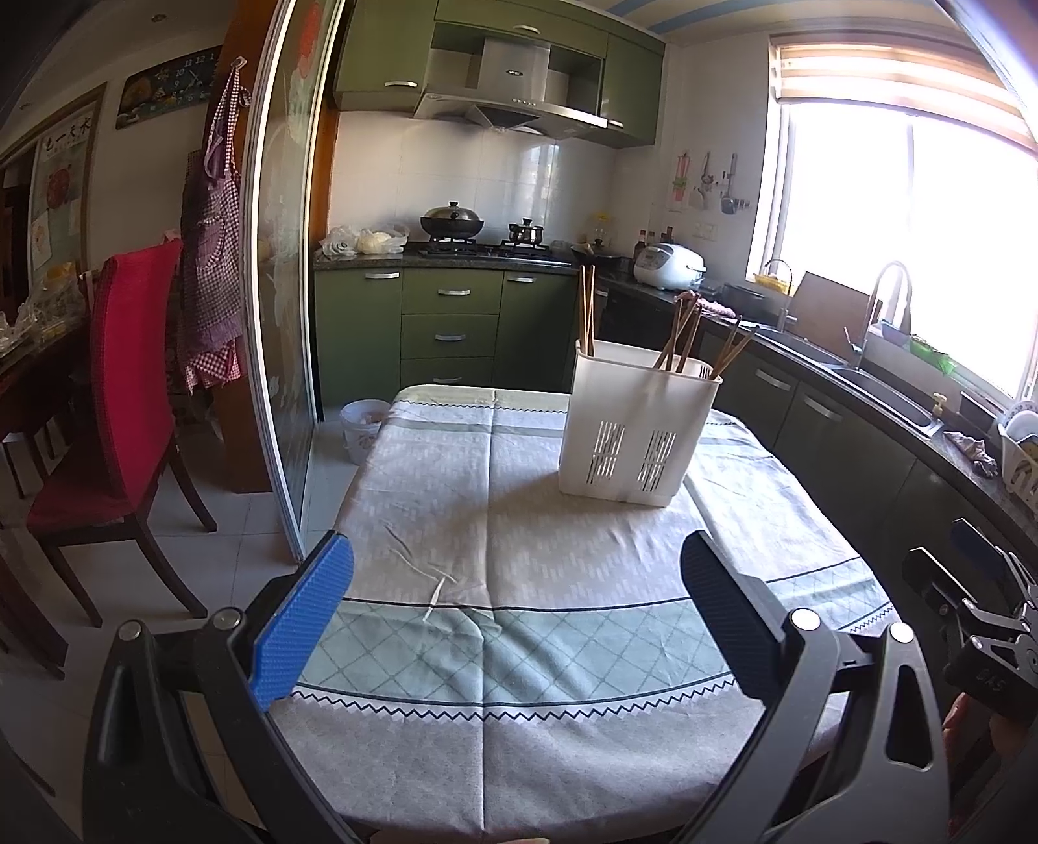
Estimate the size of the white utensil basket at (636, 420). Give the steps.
Physical span ≈ 16.5 cm
Edge pixels: (627, 501), (651, 350)
Span in pixels = √((651 − 627)² + (501 − 350)²) = 153 px
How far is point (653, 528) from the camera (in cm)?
39.4
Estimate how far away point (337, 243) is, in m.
1.63
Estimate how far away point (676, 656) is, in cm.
25.7
